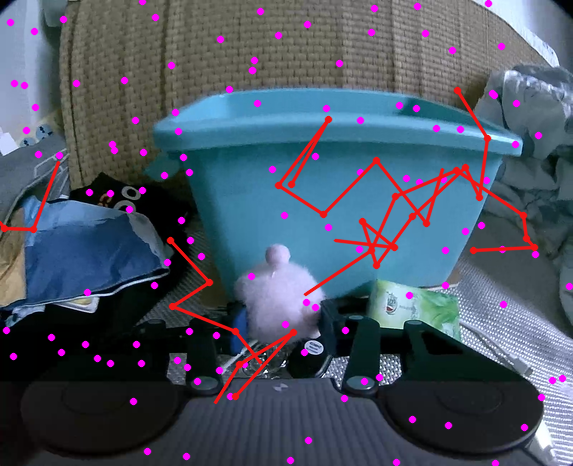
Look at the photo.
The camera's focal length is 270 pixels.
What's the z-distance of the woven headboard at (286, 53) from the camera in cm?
30.3 cm.
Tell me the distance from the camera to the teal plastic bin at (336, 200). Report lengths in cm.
15.2 cm.
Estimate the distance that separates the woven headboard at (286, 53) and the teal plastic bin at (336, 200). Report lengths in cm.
27.8 cm.
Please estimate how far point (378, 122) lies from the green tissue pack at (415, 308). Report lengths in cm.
13.0 cm.
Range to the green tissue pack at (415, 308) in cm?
17.2 cm.
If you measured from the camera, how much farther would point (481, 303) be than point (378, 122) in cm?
8.5 cm.
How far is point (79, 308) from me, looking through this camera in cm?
17.2 cm.
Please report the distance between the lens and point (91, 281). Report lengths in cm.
18.5 cm.
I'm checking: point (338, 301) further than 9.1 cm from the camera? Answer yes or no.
Yes.
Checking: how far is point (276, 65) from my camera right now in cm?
31.0 cm.
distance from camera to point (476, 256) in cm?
25.4 cm.
